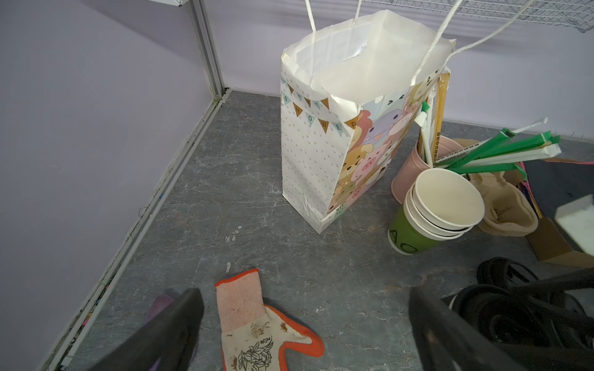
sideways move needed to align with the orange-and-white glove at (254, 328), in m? 0.065 left
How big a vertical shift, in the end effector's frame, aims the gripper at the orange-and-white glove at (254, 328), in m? 0.218 down
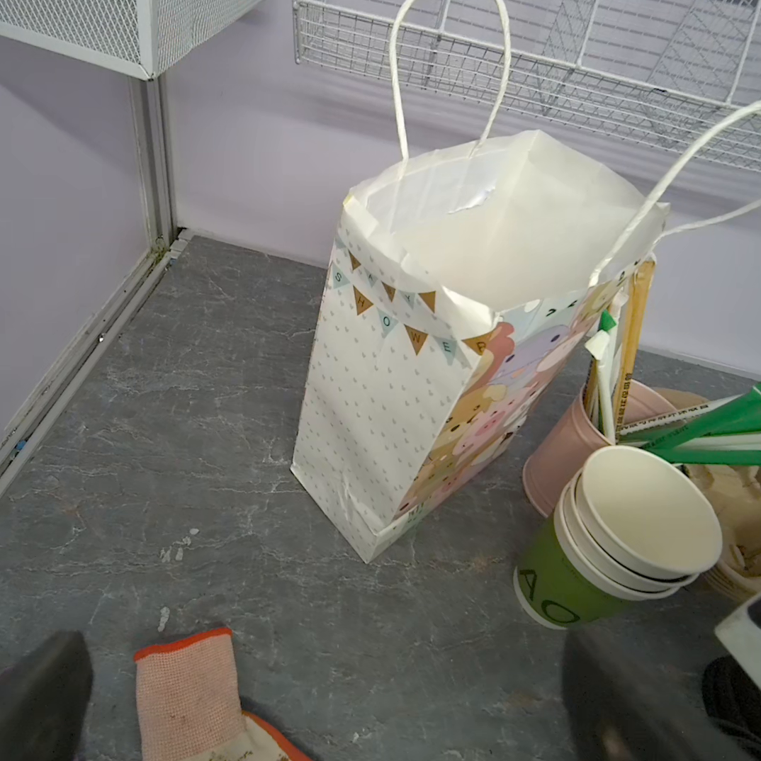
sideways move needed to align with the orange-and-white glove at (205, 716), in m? 0.070 left
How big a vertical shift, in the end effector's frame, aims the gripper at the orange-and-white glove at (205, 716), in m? 0.233 down
